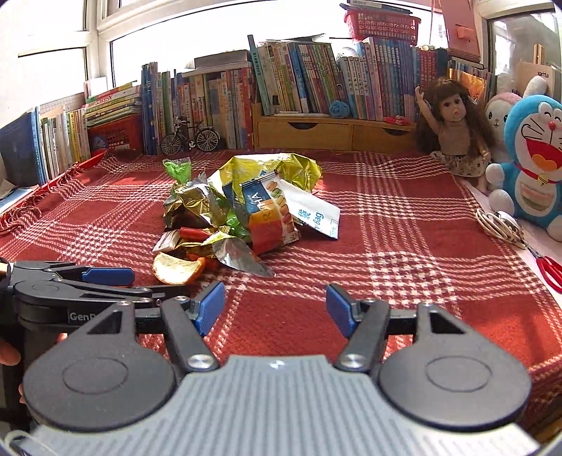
How far does the camera sit from the spot at x=96, y=246? (in cm)
30.9 cm

distance camera the spot at x=373, y=63
(in cm)
55.2 cm

How far is the spot at x=468, y=282 to the spot at x=373, y=63? (in cm)
58.4 cm

Distance from camera to the spot at x=270, y=39 minus distance to the spot at x=420, y=246: what is it? (in cm)
33.3 cm

